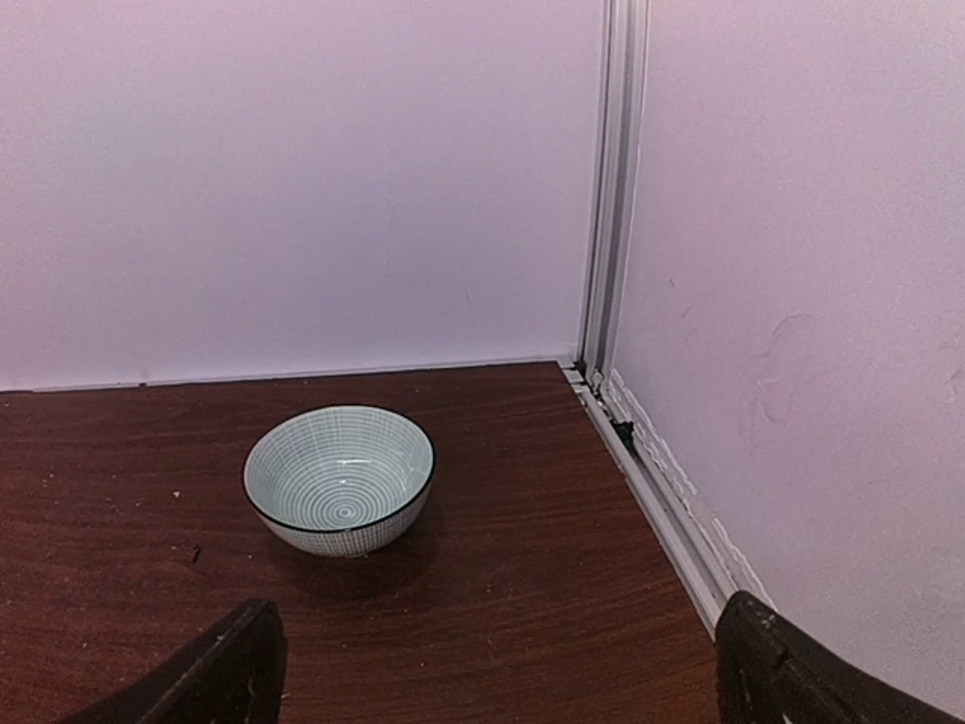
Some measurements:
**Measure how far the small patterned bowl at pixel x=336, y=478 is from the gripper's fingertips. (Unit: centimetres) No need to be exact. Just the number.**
24

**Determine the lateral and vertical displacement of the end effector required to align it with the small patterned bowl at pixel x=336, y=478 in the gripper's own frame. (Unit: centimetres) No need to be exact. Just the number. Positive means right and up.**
[-10, -10]

